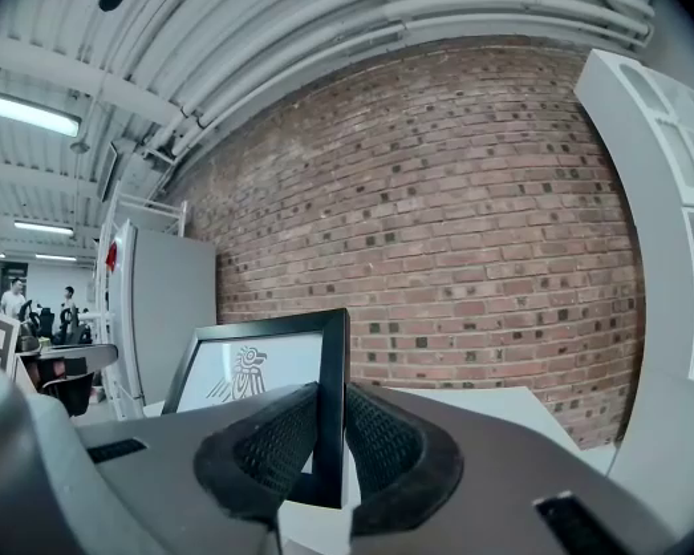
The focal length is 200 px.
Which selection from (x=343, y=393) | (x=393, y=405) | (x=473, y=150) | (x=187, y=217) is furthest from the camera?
(x=187, y=217)

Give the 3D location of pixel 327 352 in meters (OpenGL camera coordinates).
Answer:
(-0.012, -0.046, -0.118)

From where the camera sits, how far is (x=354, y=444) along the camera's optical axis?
0.294 ft

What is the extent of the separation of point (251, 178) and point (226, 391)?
4.422 ft

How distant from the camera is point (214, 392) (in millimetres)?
115

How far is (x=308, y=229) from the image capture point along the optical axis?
93.0 centimetres

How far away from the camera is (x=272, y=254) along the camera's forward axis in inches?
39.68

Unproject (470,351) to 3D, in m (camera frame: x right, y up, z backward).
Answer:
(0.442, -0.256, -0.631)

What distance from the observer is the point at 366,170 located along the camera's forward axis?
0.838 meters

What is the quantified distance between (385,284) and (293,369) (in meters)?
0.682

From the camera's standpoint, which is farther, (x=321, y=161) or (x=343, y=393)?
(x=321, y=161)

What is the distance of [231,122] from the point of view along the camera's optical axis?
131.0cm

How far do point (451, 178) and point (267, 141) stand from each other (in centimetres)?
111.8

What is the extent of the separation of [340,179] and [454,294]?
0.686 m

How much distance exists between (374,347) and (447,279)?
378 millimetres

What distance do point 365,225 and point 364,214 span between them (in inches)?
1.88

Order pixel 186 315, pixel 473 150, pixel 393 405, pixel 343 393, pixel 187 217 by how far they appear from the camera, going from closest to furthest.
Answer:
pixel 393 405
pixel 343 393
pixel 473 150
pixel 186 315
pixel 187 217

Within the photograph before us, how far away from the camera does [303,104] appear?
1031mm

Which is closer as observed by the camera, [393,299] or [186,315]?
[393,299]

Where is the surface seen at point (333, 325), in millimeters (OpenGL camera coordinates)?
(-8, -31, -126)

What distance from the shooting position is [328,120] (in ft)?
3.092

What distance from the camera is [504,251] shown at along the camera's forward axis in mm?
614

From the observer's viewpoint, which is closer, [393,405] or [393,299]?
[393,405]
